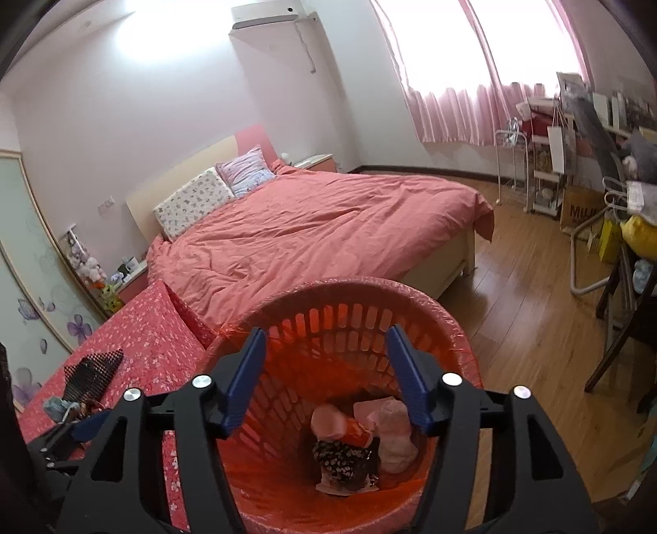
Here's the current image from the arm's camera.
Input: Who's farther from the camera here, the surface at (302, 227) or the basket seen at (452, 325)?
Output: surface at (302, 227)
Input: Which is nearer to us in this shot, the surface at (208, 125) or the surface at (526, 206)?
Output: surface at (526, 206)
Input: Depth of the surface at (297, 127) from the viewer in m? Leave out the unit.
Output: 2.29
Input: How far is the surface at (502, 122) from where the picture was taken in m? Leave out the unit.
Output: 1.26
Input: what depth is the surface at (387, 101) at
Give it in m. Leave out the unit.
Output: 2.02
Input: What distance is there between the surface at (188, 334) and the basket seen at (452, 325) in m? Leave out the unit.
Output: 0.38
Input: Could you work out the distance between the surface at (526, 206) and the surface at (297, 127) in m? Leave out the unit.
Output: 2.17
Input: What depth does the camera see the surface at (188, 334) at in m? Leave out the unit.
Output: 0.37
